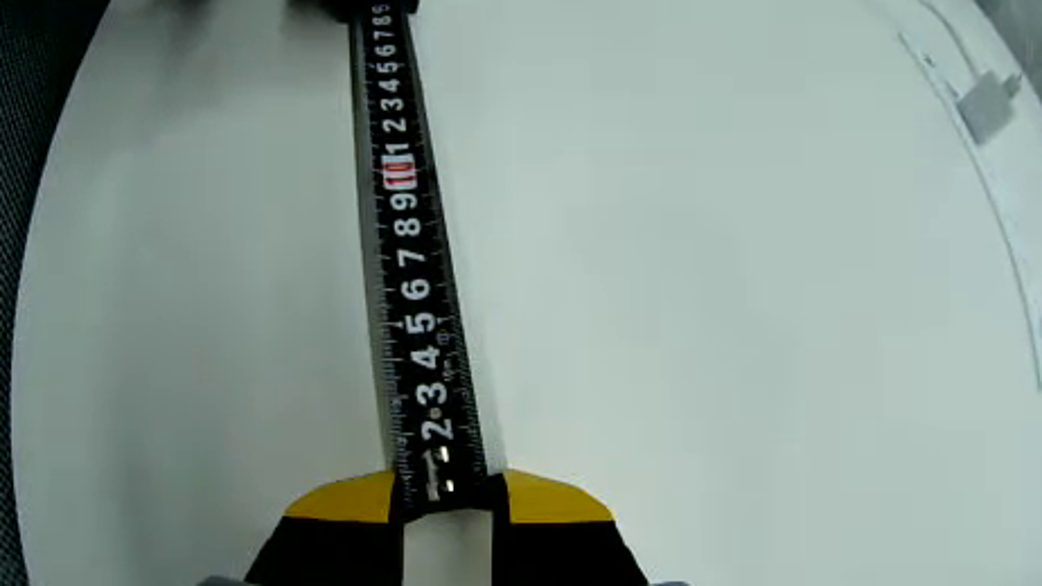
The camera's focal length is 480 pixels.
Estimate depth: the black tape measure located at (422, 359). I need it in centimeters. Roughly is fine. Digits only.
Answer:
12
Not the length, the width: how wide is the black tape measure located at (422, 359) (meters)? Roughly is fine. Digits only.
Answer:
0.02
